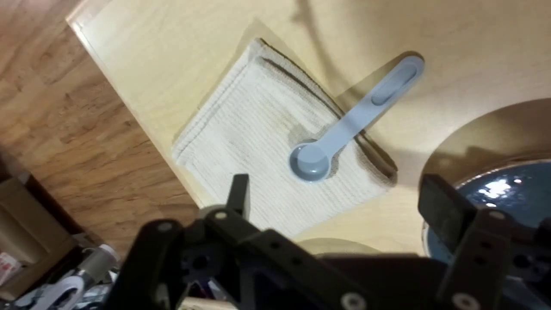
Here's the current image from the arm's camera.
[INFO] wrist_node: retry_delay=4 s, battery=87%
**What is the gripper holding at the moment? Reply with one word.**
Nothing

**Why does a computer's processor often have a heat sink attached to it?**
A heat sink draws heat away from the processor so that it doesn't overheat.

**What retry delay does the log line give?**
The retry delay is 4 s.

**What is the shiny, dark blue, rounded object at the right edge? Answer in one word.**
Bowl

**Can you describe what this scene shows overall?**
A pale tabletop is seen from above, with a measuring spoon lying across a folded, light-coloured cloth and a glossy blue dish at the right edge. Black gripper parts fill the bottom of the view. A wood-patterned floor shows on the left, with some clutter in the lower left corner.

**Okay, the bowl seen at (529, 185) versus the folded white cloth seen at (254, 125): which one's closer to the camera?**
The bowl.

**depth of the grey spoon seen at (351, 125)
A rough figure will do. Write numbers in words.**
Twenty-seven centimetres.

